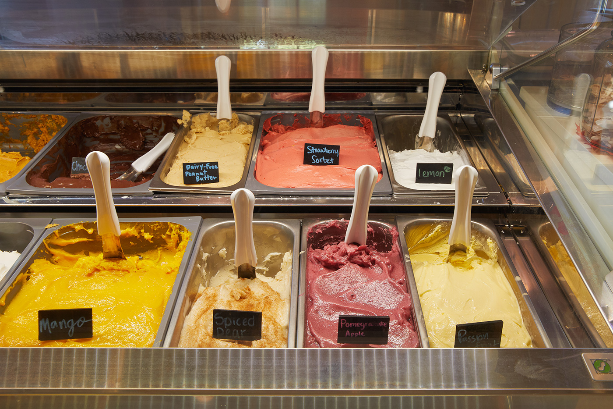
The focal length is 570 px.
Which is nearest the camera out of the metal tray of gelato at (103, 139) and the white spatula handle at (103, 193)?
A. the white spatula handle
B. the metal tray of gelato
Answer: A
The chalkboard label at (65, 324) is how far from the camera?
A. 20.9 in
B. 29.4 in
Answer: B
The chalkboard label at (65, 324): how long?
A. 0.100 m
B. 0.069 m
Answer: B
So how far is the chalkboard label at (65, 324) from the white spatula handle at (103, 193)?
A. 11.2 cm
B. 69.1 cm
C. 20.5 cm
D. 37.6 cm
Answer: C
